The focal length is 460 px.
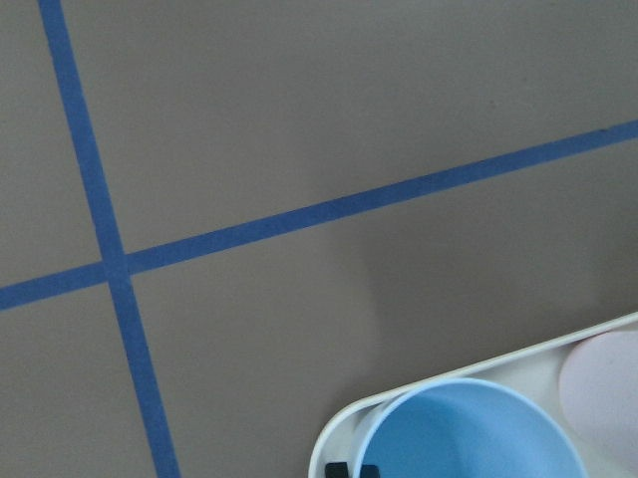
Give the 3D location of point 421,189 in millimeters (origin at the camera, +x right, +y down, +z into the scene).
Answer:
(52, -27, 239)

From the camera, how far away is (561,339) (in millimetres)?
235

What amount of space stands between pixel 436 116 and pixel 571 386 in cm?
15.2

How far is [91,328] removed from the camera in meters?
0.212

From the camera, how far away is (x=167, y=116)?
0.736ft

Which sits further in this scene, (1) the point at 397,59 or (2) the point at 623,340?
(1) the point at 397,59

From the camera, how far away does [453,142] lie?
0.244 metres

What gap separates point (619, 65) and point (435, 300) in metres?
0.174

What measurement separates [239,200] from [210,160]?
2.4 cm

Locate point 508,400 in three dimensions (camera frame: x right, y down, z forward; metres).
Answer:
(0.083, 0.070, 0.203)

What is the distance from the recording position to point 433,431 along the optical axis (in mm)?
227

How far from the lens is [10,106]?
0.215 metres

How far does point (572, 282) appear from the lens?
247 millimetres

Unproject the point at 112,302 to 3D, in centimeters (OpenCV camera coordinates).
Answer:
(-9.6, 2.8, 21.4)

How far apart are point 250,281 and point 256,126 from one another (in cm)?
7.6

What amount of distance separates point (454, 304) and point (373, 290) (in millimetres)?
43

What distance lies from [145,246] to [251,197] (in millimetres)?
55

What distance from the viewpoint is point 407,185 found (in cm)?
23.8

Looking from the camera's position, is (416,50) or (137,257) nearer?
(137,257)

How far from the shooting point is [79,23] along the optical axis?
8.75 inches

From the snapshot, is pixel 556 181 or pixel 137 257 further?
pixel 556 181
